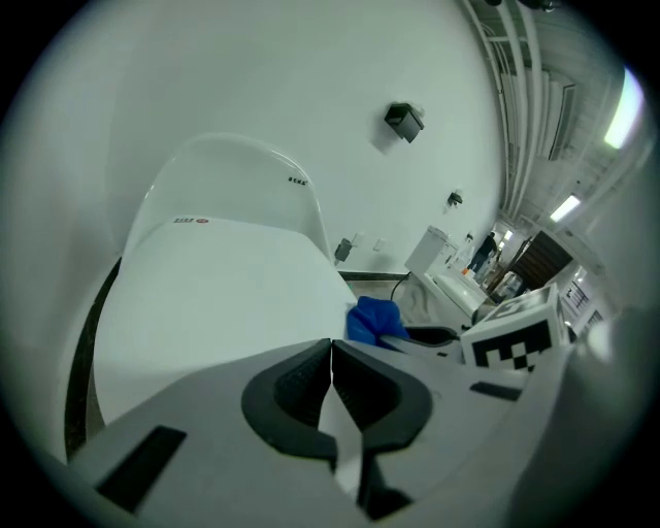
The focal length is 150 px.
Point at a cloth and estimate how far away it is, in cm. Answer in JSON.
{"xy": [373, 323], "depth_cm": 19.5}
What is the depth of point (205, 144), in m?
0.215
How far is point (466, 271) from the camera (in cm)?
155.4
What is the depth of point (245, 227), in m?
0.289
